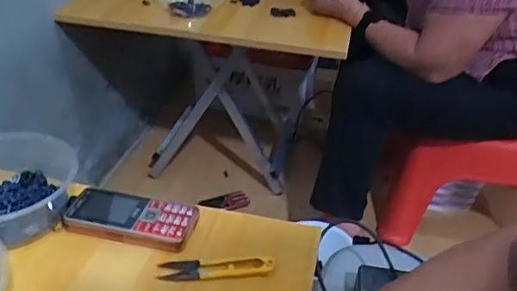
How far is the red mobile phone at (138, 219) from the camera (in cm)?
53.3
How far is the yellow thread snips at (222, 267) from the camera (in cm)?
48.9
